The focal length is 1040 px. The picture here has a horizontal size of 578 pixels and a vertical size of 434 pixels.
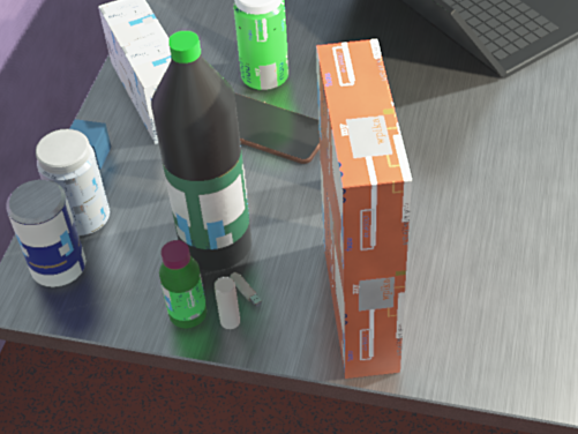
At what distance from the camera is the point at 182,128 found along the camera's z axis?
1053mm

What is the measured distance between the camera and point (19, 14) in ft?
6.23

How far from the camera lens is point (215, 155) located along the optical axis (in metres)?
1.09

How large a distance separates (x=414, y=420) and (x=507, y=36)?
0.75 meters

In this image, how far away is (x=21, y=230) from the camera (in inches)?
45.10

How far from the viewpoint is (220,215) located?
3.799 feet

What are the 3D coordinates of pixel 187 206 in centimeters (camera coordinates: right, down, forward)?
(-11.2, -1.2, 114.7)

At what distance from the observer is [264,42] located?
136.0 cm

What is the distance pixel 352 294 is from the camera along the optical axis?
100.8cm

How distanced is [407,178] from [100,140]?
1.842 ft

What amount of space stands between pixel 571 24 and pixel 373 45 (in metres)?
0.57

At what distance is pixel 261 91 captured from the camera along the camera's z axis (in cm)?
142.8

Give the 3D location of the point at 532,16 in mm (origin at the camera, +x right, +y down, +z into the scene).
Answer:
(348, -286, 1485)

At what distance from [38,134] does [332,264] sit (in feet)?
3.60

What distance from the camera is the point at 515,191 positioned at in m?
1.29

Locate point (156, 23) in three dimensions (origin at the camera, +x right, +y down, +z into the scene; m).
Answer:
(-0.176, -0.256, 1.378)
